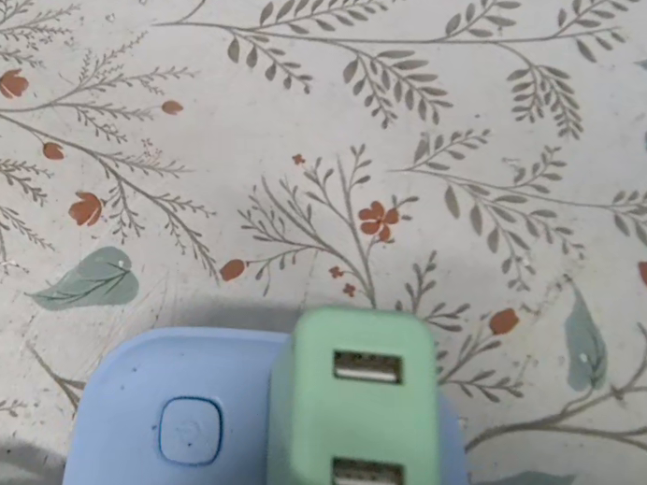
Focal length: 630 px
Does pixel column 300, row 343 fall at a range of less than 55 mm from the camera?
No.

From the camera, how far is pixel column 452, row 27? No need to be exact.
256 mm.

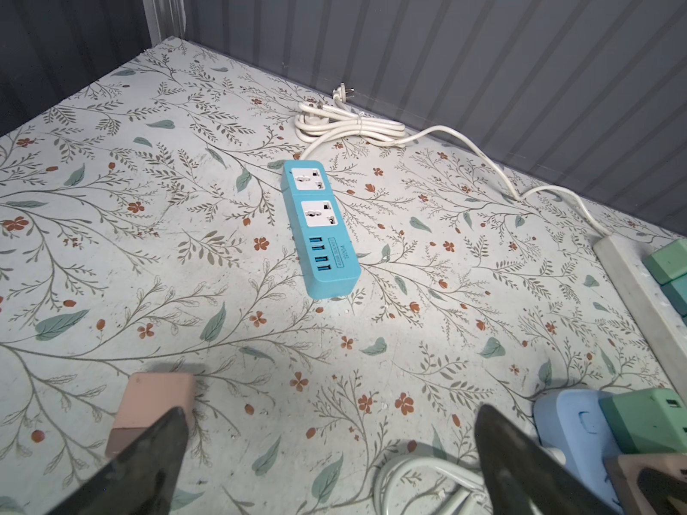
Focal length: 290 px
Does pixel column 667, row 393 fall at a range of less than 400 mm from the camera?
Yes.

From the camera, how far is pixel column 425, row 320? No need to be exact.
306 mm.

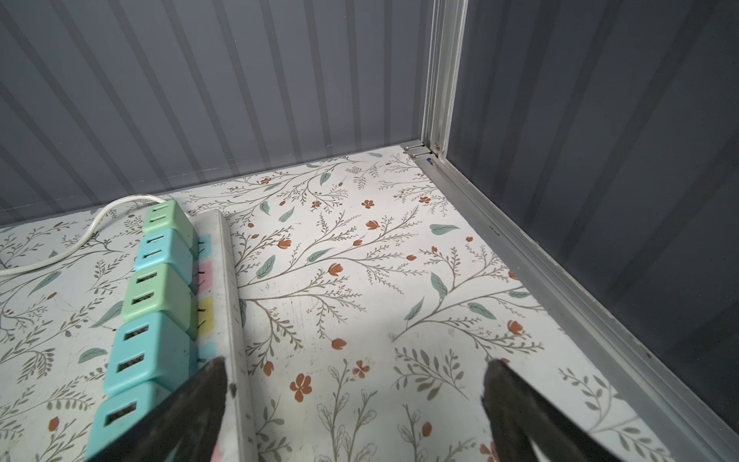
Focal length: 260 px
Does pixel column 440, row 380 fall at a range of less than 500 mm from the camera?
Yes.

From the camera, how far is pixel column 257, row 359? No need to be exact.
210 mm.

